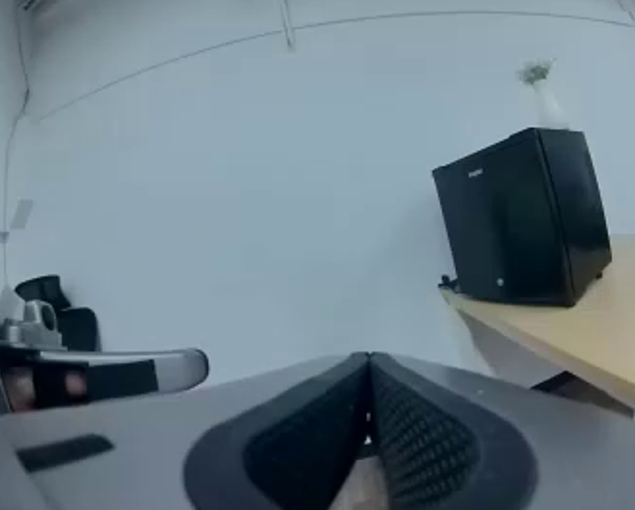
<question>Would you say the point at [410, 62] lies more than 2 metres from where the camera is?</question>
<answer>no</answer>
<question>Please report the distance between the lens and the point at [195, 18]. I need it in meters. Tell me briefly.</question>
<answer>1.27 metres.</answer>
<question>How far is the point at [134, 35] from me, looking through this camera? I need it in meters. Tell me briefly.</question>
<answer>It's roughly 1.31 metres from the lens.</answer>
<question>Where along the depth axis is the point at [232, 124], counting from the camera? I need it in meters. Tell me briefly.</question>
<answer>1.29 metres or so.</answer>
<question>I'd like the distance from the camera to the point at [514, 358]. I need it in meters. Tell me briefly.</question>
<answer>Roughly 1.24 metres from the viewpoint.</answer>
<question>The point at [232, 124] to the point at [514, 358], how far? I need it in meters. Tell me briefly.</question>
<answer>My estimate is 1.80 metres.</answer>
